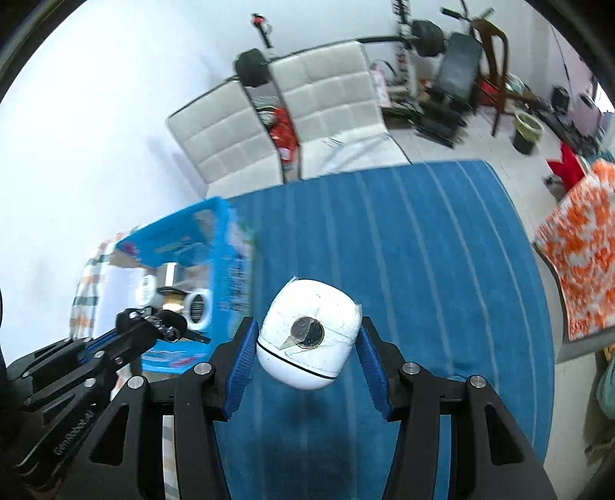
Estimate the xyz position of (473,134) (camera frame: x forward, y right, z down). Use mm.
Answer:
(1226, 1238, -933)

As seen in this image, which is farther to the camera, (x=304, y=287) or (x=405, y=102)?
(x=405, y=102)

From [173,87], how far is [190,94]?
15.8 cm

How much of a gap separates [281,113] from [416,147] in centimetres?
98.0

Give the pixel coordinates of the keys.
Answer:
(169, 325)

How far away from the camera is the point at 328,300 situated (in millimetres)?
108

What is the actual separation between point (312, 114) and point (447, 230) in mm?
826

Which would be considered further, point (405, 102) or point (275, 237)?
point (405, 102)

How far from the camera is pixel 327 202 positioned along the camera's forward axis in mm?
388

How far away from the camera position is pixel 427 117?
119.6 cm

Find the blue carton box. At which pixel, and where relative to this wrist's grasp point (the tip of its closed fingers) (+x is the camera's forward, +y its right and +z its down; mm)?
(231,254), offset (183, -101, -47)

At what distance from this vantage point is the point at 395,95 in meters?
1.542

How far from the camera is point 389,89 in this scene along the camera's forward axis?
1.501m

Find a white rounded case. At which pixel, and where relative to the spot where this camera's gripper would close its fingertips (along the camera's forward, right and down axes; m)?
[308, 339], offset (-0.026, 0.000, -0.002)

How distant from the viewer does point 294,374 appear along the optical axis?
104 mm

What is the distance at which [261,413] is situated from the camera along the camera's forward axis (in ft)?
0.886

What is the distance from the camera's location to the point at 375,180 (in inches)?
14.86

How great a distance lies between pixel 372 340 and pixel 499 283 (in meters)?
0.279

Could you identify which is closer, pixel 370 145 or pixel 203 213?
pixel 203 213

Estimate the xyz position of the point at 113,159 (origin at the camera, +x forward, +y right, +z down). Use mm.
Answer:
(663, -778, -417)
